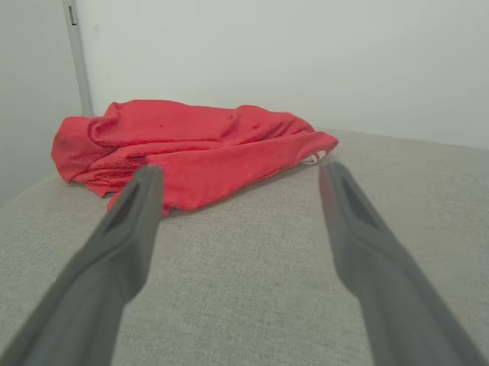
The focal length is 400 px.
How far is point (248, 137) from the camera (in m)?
0.418
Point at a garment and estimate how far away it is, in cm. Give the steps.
Position in the image: (217, 148)
Opposite edges: (51, 150), (295, 164)
Size in the image = √((295 - 51)² + (164 - 150)²) = 244 px
True size ≈ 24.3 cm
Distance from the camera = focal length · true size / size in the image = 400 · 24.3 / 244 = 39.8 cm
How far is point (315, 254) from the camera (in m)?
0.308
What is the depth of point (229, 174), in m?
0.374
